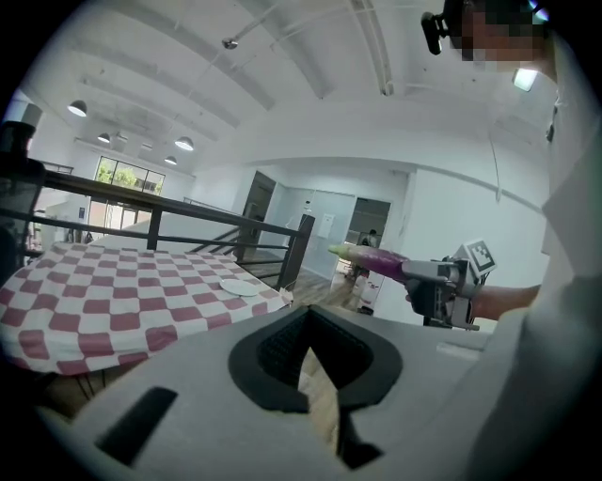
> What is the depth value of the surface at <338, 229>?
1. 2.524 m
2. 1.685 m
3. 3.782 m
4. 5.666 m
3. 3.782 m
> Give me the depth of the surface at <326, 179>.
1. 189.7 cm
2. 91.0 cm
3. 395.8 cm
3. 395.8 cm
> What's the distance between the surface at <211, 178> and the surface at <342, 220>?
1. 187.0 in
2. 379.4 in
1. 187.0 in
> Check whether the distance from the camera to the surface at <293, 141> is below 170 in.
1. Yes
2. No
1. Yes
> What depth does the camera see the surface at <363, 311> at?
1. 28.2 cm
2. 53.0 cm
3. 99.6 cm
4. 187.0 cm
4. 187.0 cm
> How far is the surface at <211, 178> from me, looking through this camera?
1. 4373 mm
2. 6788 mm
1. 4373 mm
